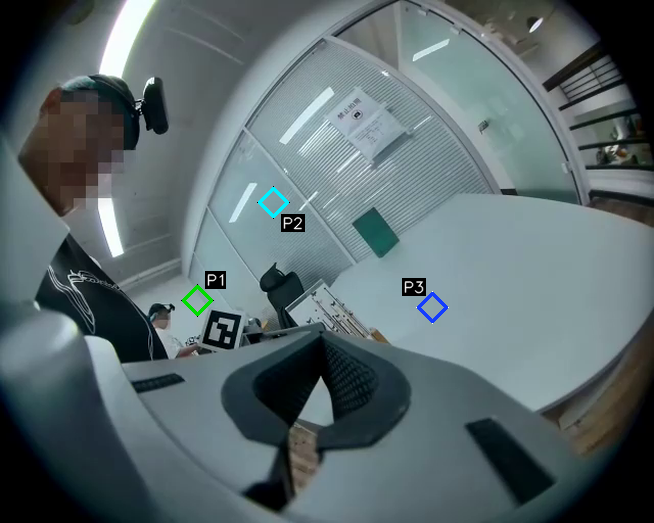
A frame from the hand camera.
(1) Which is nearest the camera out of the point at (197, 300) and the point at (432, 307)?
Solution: The point at (432, 307).
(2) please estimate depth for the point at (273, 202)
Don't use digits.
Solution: One hundred thirty-two centimetres.
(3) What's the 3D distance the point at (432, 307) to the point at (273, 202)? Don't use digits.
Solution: One hundred thirty-nine centimetres.
